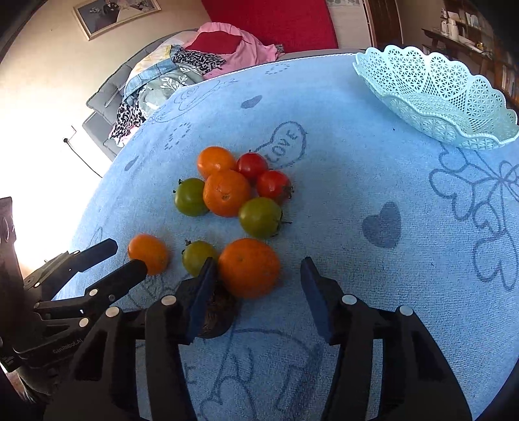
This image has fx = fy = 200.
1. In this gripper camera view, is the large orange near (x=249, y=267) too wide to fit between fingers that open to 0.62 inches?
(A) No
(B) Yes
(B) Yes
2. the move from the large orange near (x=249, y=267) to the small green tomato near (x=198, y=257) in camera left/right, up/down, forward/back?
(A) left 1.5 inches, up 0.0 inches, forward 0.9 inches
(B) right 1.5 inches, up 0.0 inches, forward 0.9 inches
(A) left 1.5 inches, up 0.0 inches, forward 0.9 inches
